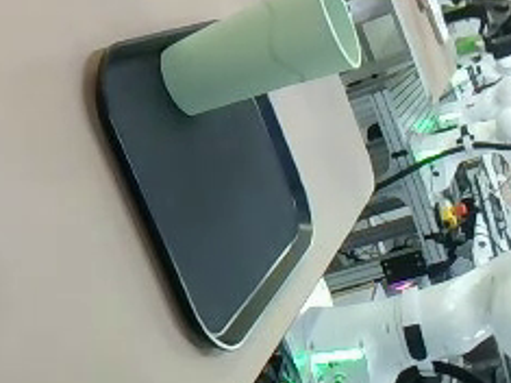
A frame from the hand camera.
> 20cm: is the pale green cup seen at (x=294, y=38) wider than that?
Nope
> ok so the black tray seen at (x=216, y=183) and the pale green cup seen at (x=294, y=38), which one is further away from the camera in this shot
My answer is the black tray.
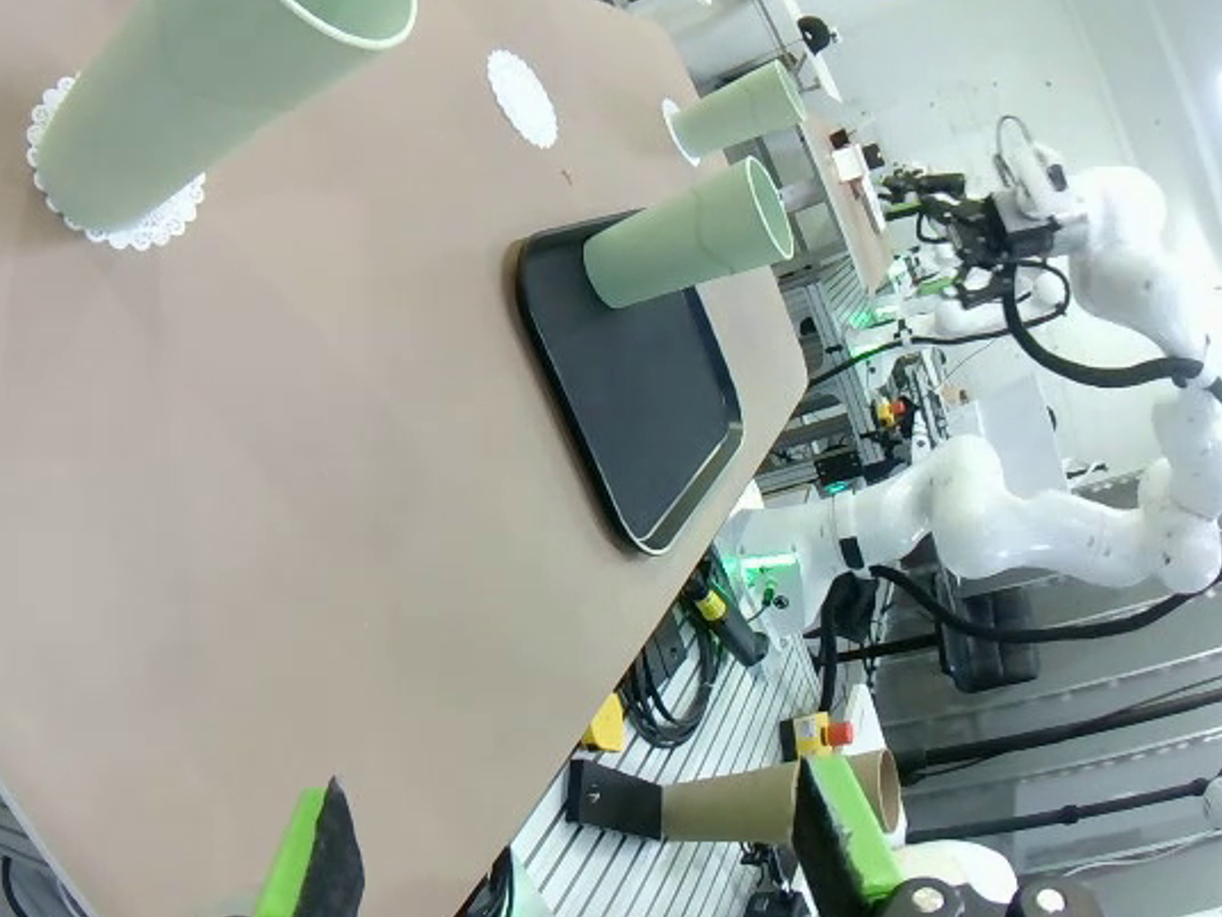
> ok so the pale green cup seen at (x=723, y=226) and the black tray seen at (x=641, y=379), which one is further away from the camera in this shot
My answer is the black tray.
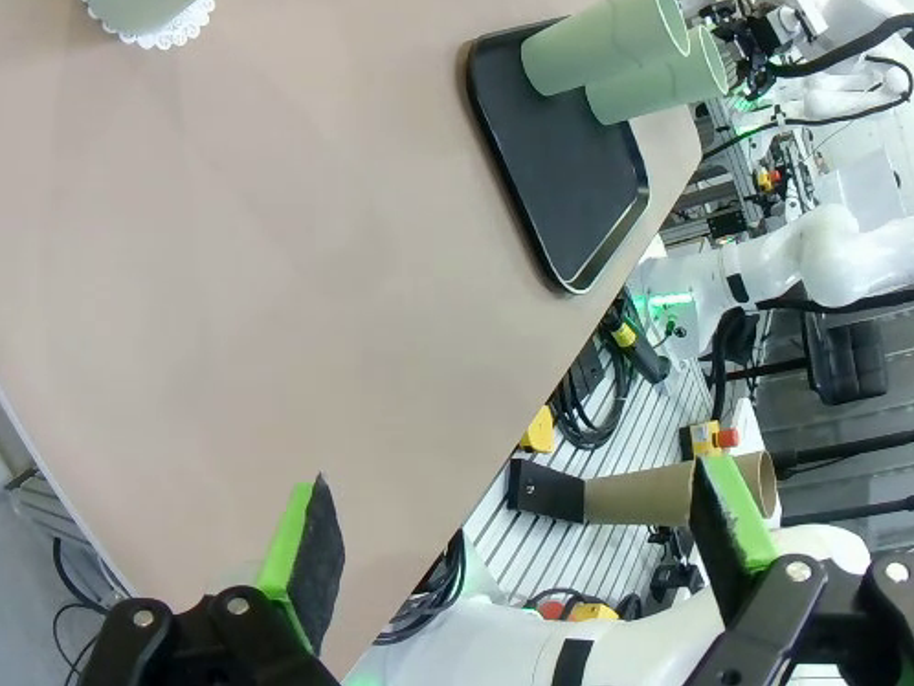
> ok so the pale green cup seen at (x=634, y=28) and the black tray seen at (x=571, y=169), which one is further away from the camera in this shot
My answer is the black tray.
